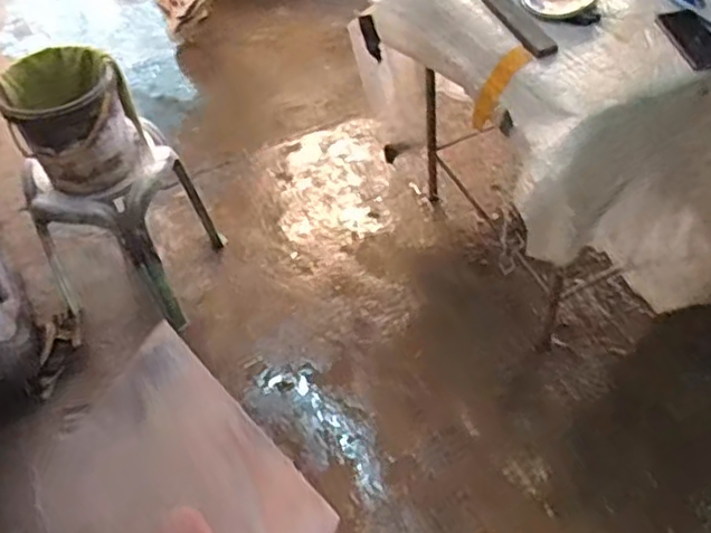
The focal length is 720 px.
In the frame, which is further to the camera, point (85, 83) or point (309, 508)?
point (85, 83)

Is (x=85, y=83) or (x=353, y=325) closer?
(x=85, y=83)

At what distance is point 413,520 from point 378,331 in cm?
48.3

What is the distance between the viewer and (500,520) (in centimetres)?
156.2

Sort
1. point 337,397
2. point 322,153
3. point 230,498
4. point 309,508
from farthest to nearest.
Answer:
point 322,153
point 337,397
point 309,508
point 230,498

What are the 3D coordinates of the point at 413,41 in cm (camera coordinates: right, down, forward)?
(13.4, -52.0, 163.2)

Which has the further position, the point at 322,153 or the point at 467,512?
the point at 322,153

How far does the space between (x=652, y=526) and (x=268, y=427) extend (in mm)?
866

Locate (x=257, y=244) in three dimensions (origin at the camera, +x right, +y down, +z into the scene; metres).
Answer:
(-0.277, -0.066, 2.085)

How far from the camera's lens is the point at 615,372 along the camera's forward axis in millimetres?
1775

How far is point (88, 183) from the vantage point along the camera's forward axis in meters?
1.610

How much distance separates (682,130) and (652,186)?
16.1 centimetres

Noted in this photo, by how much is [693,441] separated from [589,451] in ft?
0.913

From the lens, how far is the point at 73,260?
2131 mm

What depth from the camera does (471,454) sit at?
65.05 inches

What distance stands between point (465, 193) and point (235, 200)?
700mm

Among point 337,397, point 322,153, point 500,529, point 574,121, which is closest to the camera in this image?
point 574,121

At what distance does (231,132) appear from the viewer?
2506 millimetres

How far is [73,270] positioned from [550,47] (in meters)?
1.482

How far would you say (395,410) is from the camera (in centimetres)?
174.1

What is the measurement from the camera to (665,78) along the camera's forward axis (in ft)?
4.037

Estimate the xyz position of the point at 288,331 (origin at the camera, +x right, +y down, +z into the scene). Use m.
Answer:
(-0.169, 0.165, 1.895)

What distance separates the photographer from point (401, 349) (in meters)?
1.842
